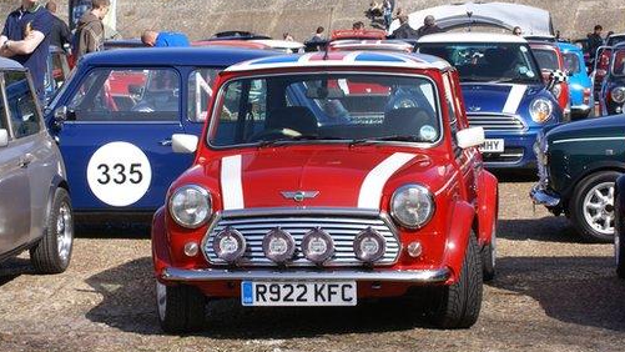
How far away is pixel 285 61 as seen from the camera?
10.2 m

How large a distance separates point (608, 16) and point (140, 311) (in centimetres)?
4498

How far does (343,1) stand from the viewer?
2277 inches

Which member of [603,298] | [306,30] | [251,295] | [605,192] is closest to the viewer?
[251,295]

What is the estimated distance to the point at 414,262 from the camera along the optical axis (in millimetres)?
8750

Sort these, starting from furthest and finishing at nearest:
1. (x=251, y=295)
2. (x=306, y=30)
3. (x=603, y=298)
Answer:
(x=306, y=30)
(x=603, y=298)
(x=251, y=295)

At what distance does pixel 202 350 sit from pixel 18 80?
3516mm

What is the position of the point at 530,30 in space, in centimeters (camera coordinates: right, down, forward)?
(615, -409, 4359)

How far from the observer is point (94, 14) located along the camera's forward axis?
17082 mm

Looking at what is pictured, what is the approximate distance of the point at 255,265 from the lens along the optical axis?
8717 mm

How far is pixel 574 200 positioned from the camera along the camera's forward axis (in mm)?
13254

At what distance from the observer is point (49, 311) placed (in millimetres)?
10006

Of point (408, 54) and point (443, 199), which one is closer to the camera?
point (443, 199)

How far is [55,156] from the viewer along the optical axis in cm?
1173

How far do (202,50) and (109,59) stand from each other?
821 mm

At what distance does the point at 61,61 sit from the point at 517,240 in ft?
16.0

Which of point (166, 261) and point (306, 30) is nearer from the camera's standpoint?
point (166, 261)

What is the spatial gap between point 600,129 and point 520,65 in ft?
19.1

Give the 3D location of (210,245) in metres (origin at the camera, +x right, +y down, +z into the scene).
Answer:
(-0.58, 0.39, 8.76)

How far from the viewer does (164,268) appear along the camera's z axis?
8.86 metres

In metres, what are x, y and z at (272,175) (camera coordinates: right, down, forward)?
(-0.23, 0.00, 9.01)

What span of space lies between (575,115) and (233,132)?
16363 mm

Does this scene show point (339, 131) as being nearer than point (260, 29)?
Yes
